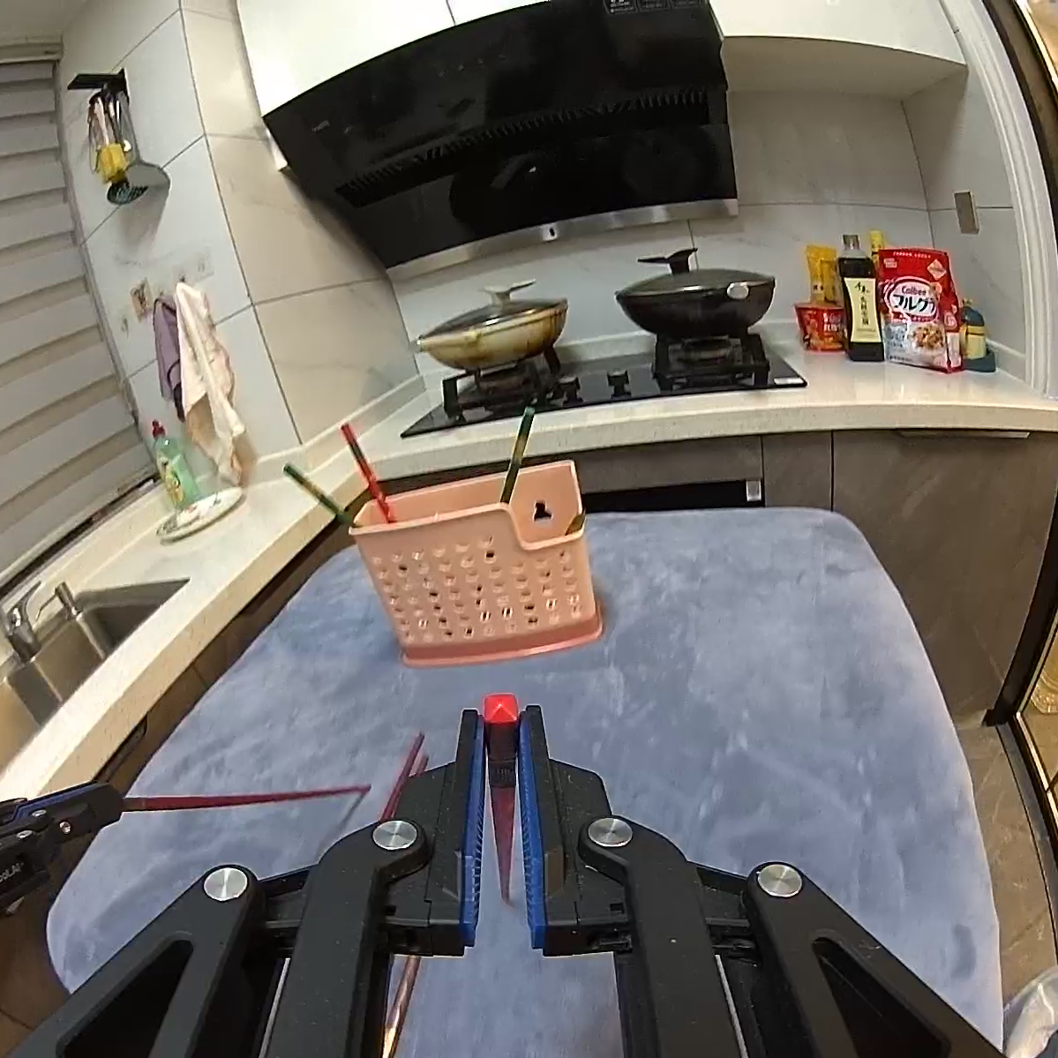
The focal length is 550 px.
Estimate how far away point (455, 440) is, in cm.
92.0
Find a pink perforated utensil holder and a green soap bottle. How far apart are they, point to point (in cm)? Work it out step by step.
Pink perforated utensil holder: at (473, 579), depth ≈ 43.9 cm
Green soap bottle: at (179, 479), depth ≈ 105.1 cm
Gap in the image plane ≈ 74.2 cm
Depth gap = 105.1 − 43.9 = 61.2 cm
Distance = √(gap in the image plane² + depth gap²) = √(74.2² + 61.2²) = 96.2 cm
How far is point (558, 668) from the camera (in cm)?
45.4
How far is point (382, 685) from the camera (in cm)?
48.8
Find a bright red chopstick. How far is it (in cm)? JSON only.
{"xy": [370, 476], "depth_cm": 46.5}
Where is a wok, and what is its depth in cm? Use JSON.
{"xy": [684, 304], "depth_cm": 82.0}
